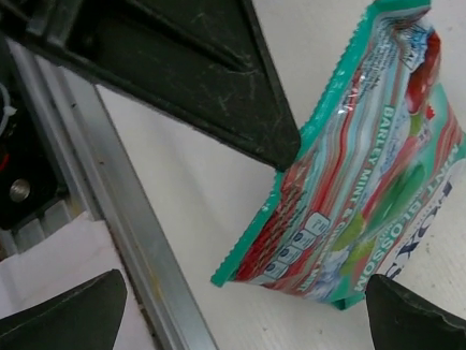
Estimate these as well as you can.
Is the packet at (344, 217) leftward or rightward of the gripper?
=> Right, judging by the image.
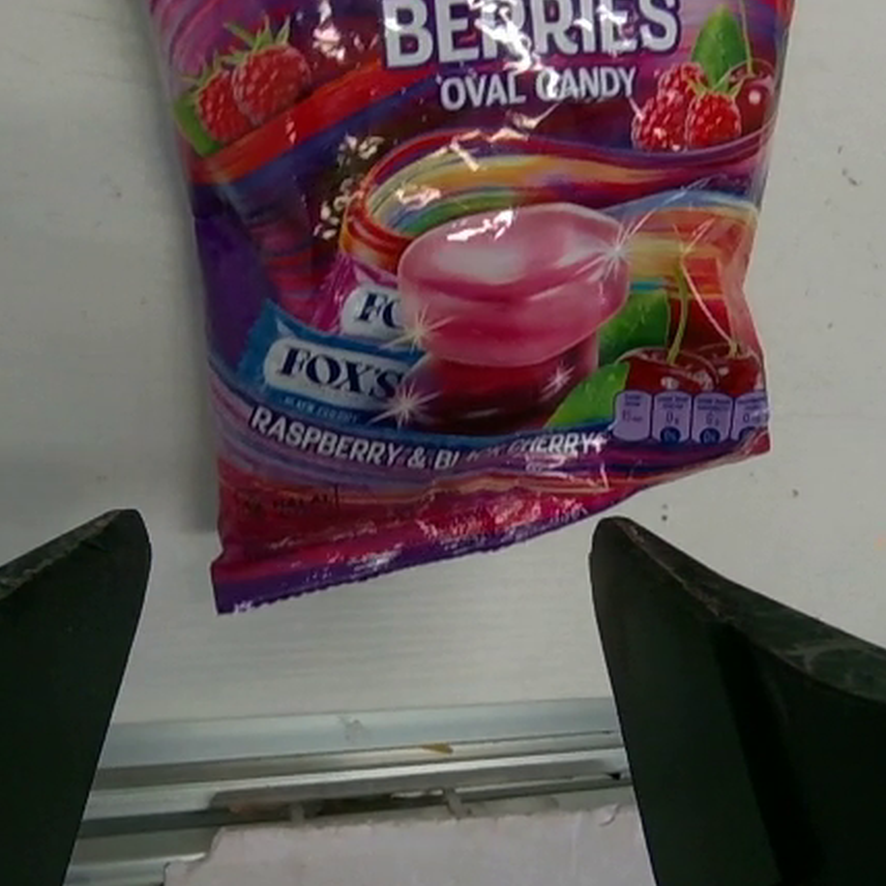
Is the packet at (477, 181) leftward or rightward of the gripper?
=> Right, judging by the image.
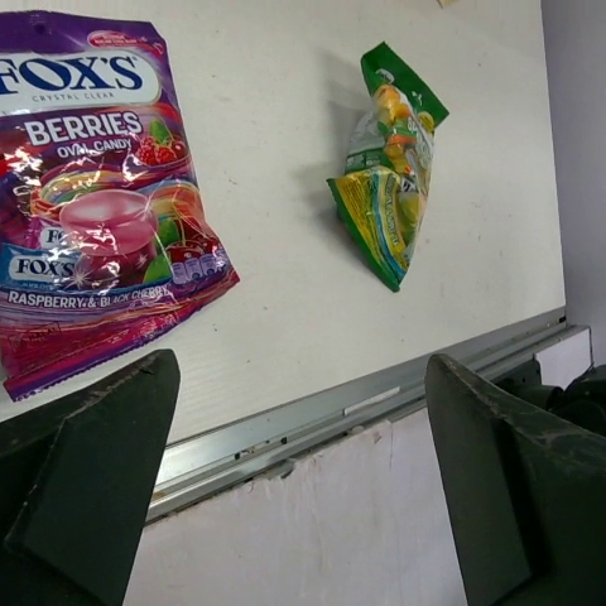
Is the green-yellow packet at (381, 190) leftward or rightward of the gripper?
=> Right, judging by the image.
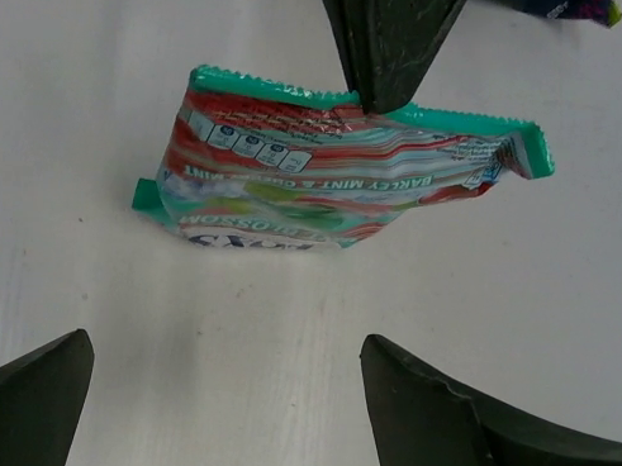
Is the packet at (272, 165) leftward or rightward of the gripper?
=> Right, judging by the image.
